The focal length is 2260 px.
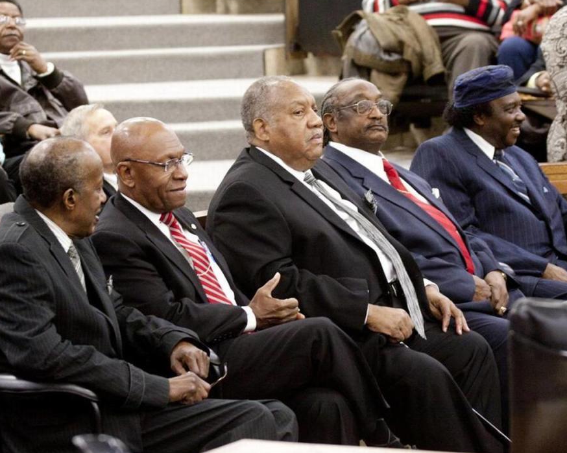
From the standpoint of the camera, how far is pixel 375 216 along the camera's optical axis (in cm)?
727

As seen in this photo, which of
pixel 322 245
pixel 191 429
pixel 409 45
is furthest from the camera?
pixel 409 45

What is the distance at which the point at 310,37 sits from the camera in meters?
13.4

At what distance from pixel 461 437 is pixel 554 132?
383 centimetres

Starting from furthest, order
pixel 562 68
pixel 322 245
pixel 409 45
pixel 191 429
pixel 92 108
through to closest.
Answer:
1. pixel 409 45
2. pixel 562 68
3. pixel 92 108
4. pixel 322 245
5. pixel 191 429

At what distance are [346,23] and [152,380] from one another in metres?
6.81

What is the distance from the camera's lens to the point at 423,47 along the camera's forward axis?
1171 centimetres

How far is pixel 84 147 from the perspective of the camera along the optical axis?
5520 millimetres

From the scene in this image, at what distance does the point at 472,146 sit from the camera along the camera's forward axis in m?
8.18

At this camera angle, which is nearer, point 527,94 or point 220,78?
point 527,94

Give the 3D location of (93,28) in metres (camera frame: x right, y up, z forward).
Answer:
(-1.14, 1.19, 13.51)

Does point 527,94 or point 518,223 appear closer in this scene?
point 518,223

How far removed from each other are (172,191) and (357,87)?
1541mm

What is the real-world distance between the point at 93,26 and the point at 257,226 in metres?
7.19

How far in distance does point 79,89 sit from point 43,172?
5.53 metres

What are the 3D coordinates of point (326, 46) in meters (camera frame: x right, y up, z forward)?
(0.26, 1.07, 13.36)

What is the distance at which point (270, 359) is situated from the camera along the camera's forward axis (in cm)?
588

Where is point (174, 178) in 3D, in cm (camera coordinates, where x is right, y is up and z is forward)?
(-29, 13, 611)

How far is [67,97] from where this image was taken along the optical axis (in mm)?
10820

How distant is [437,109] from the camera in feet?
40.1

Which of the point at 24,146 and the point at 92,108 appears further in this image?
the point at 24,146

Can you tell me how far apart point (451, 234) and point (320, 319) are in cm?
162

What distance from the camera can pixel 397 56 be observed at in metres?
11.7
